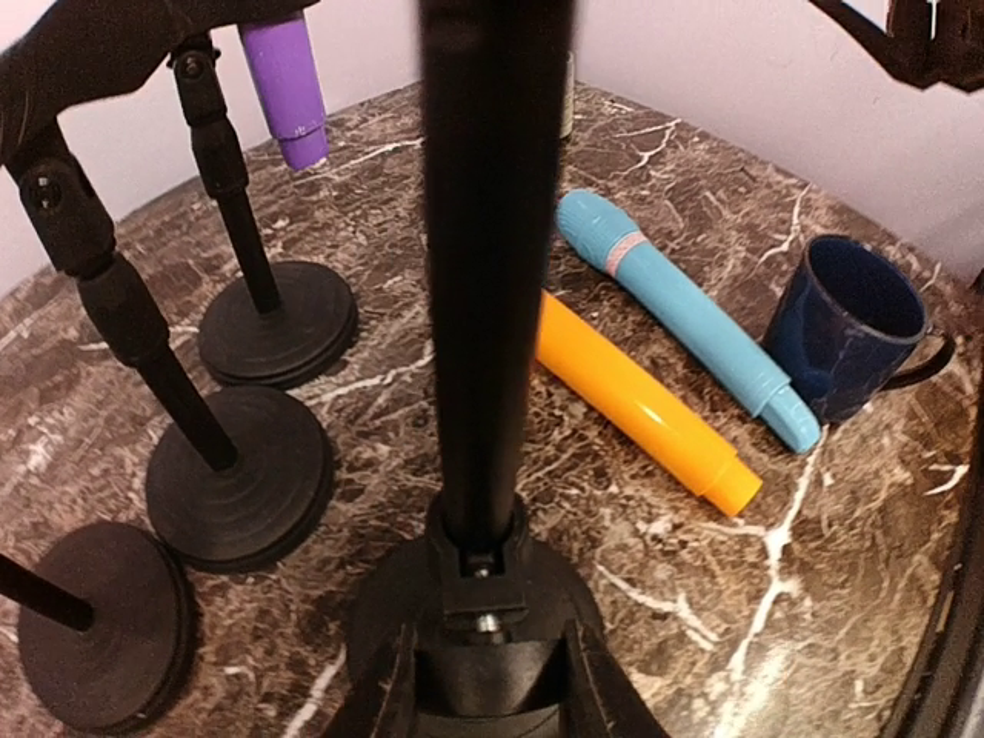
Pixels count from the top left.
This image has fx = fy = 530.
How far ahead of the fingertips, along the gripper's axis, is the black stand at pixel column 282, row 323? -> 23.1 centimetres
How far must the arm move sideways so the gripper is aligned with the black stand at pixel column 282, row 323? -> 12.5 centimetres to the left
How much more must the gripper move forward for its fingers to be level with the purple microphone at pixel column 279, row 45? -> 17.5 centimetres
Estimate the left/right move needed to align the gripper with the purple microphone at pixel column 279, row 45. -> 9.4 centimetres to the left
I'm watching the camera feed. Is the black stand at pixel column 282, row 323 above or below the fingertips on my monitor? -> above
